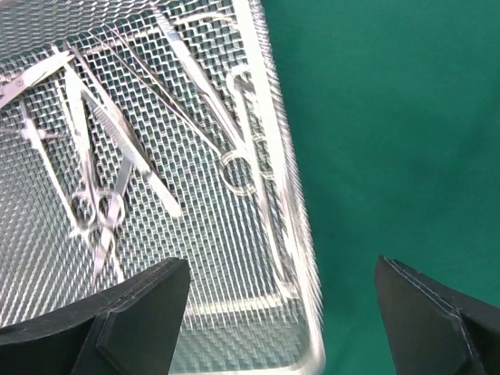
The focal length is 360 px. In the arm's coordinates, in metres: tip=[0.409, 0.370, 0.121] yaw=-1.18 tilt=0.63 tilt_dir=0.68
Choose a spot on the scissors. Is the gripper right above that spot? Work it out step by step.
Scissors: pixel (46, 67)
Going straight down, the gripper lands at: (292, 230)
Error right in the image: about -0.194 m
Error up in the image: about 0.093 m
Image right, in the arm's axes = (cos(yaw), sin(yaw)) = (cos(-1.18), sin(-1.18)) = (0.381, -0.925)
Image up, in the arm's axes = (-sin(yaw), cos(yaw)) = (0.925, 0.381)
Move = error right * image right + error up * image up = -0.194 * (0.381, -0.925) + 0.093 * (0.925, 0.381) = (0.012, 0.215) m
New position = tip + move = (0.409, 0.370) + (0.012, 0.215) = (0.421, 0.585) m
Distance to move = sqrt(0.012^2 + 0.215^2) = 0.215 m
Lined up (within 0.02 m)? 0.215 >= 0.02, so no
